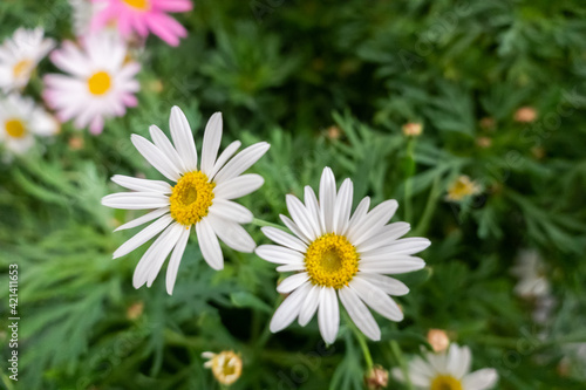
I'm about to grab the yellow pollen disc seen at (332,261). How wide is it? Use cm. Answer in JSON.
=> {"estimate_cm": 1.2}
What is the longest measurement of the white petal seen at (392,265)? Use cm. Answer in JSON.
=> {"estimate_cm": 1.4}
Before the grasp: does the pink flower seen at (92,82) fit within a 10 centimeters grip aperture? Answer in JSON.
=> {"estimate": true}
Is the white daisy flower seen at (186,198) more than 8 centimeters in width? Answer in JSON.
=> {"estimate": false}
Camera-to-white daisy flower seen at (186,198) range? Use cm. Answer in JSON.
=> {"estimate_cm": 15.5}
the white petal seen at (392,265), width
Use cm. Answer in JSON.
=> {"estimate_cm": 0.4}
Tell me how far into the scene the pink flower seen at (92,82) sits, measured from the camera. Use cm. Answer in JSON.
=> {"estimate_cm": 27.9}
What's the range from the camera to the yellow pollen disc seen at (332,261)? Use cm. Answer in JSON.
=> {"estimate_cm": 15.5}
